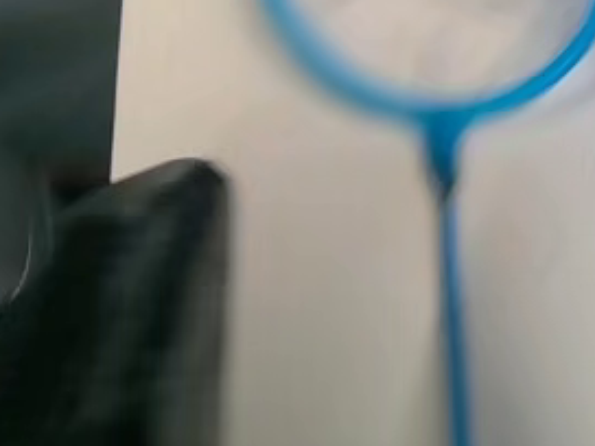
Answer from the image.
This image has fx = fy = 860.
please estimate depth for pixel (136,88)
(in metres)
0.181
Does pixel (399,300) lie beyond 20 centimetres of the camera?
No
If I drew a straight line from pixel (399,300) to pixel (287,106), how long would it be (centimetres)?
4.9
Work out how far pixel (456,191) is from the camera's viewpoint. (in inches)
6.4
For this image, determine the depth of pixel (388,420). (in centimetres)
14.0
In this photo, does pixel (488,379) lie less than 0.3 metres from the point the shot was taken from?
Yes
